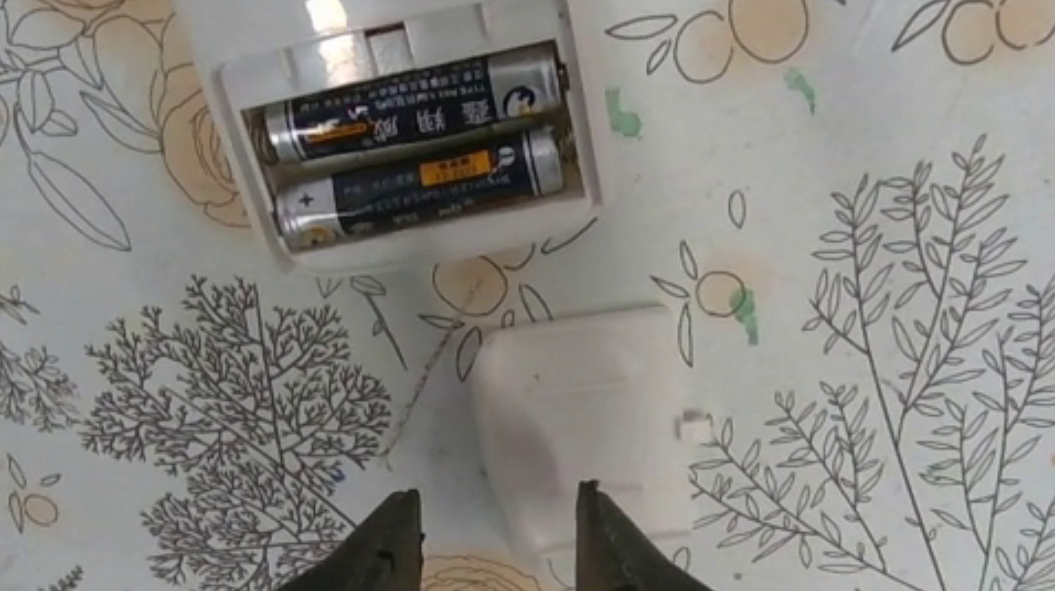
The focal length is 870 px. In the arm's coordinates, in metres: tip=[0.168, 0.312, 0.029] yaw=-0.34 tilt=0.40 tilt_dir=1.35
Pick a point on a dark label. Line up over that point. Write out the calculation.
Dark label: at (429, 102)
Where the gripper would land: (503, 462)
Error right in the picture ≈ -0.010 m
Error up in the picture ≈ 0.067 m
Picture right, in the arm's axes = (cos(yaw), sin(yaw)) = (cos(-0.34), sin(-0.34)) = (0.943, -0.333)
Picture up, in the arm's axes = (-sin(yaw), cos(yaw)) = (0.333, 0.943)
Move = error right × picture right + error up × picture up = -0.010 × (0.943, -0.333) + 0.067 × (0.333, 0.943) = (0.013, 0.067) m
New position = tip + move = (0.168, 0.312) + (0.013, 0.067) = (0.181, 0.379) m
Length of the move = √(0.013² + 0.067²) = 0.068 m
Lined up already (within 0.02 m)? 0.068 ≥ 0.02, so no
